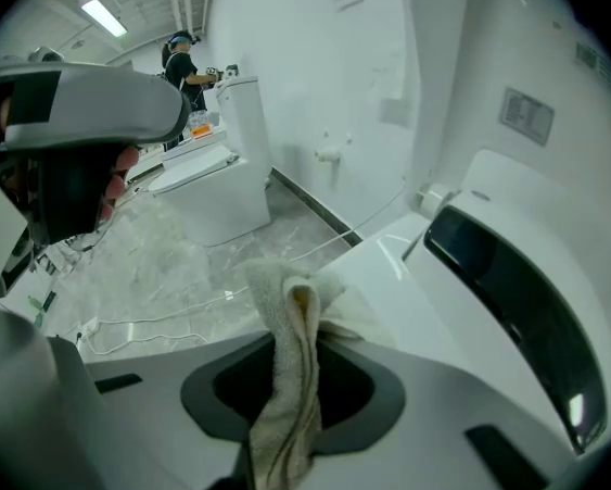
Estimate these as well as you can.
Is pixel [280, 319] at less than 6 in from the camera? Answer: yes
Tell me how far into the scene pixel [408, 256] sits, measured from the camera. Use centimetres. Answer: ~12.9 cm
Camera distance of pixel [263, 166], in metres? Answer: ~0.700 m
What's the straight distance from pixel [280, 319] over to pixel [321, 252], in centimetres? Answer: ~69.4 cm
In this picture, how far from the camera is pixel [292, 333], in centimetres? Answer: ~9.2 cm
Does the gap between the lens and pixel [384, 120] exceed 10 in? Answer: yes
